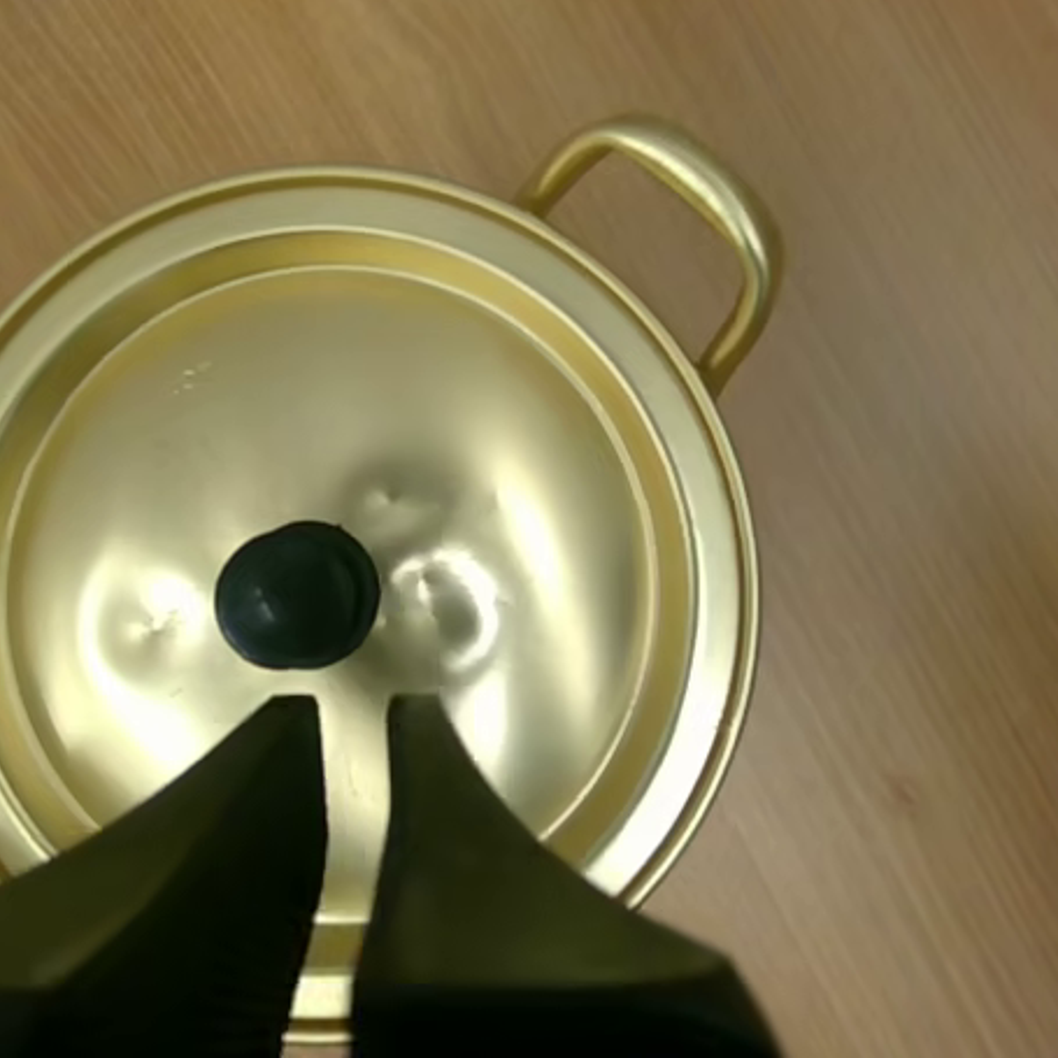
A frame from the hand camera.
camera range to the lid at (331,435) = 17.0 cm
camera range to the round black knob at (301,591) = 14.2 cm
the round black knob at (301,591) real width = 2.7 cm
